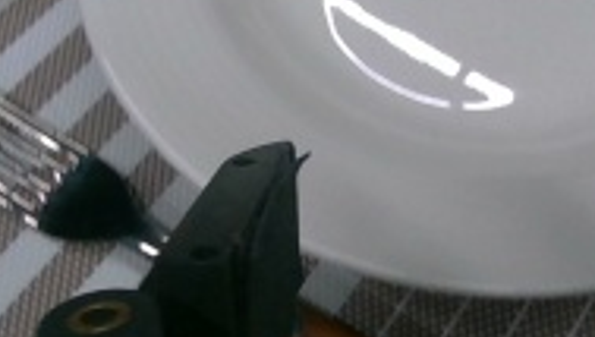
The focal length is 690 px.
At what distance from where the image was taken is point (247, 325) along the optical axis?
0.075 metres

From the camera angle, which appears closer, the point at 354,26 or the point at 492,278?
the point at 492,278

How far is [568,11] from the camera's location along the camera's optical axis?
191mm

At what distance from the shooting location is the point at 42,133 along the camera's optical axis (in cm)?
19.8

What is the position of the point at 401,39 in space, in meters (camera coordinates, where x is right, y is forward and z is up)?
(0.030, 0.191, 0.036)

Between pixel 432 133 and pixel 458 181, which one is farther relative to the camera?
pixel 432 133

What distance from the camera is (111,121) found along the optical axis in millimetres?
198

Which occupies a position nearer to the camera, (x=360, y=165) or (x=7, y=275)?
(x=360, y=165)

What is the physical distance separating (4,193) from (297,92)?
82mm

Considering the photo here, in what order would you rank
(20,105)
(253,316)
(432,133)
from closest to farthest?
(253,316), (432,133), (20,105)

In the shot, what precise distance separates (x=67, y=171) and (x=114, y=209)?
18mm

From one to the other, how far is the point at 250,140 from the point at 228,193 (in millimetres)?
70

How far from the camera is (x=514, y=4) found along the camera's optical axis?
19.4cm

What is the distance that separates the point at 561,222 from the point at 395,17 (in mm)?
82

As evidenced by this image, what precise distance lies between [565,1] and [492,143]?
55 millimetres

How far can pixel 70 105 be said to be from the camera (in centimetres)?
20.1

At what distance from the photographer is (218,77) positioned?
0.551 feet

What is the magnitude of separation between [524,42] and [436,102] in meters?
0.033

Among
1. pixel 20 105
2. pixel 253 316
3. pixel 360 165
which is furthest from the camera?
pixel 20 105

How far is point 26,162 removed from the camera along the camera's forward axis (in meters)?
0.195

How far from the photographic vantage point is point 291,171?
9.8 centimetres

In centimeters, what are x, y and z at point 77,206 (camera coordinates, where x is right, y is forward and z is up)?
(-5.5, 18.5, -1.0)

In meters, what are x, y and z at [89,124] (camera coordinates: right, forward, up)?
(-0.056, 0.198, 0.012)
